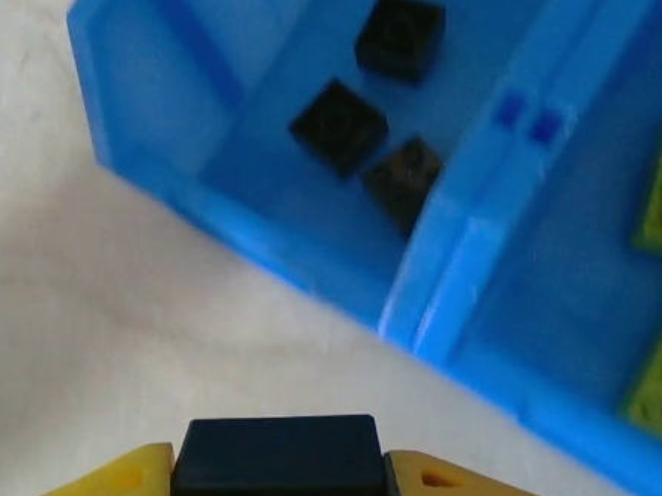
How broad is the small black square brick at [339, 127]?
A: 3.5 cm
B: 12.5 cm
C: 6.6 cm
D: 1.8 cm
A
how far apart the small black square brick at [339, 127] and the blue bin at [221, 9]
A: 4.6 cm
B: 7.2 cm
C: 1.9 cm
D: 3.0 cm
B
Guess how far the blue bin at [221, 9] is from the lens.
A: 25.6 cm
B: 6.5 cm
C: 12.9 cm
A
